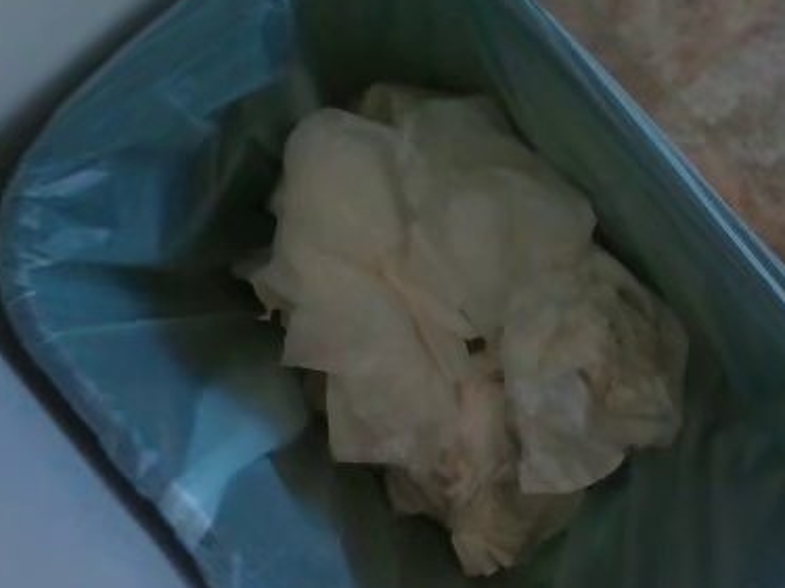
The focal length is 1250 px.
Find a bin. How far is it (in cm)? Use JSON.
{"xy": [132, 204], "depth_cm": 60.6}
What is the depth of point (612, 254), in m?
0.76
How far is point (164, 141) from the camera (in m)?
0.59
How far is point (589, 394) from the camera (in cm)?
73.2
